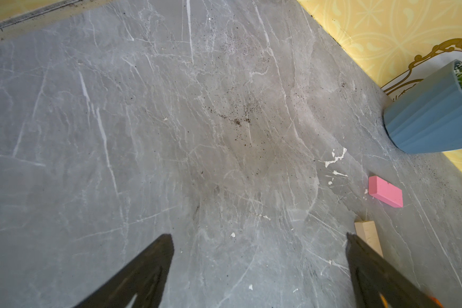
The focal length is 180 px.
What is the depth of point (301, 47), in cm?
34.0
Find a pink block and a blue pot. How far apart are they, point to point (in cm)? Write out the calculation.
Pink block: pixel (382, 190), depth ≈ 28.2 cm
Blue pot: pixel (432, 121), depth ≈ 28.7 cm
Difference across the image ≈ 13.3 cm
Depth difference = 28.7 - 28.2 = 0.5 cm
Straight-line distance = sqrt(difference across the image^2 + depth difference^2) = sqrt(13.3^2 + 0.5^2) = 13.3 cm
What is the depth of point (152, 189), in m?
0.173
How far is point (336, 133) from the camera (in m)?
0.304
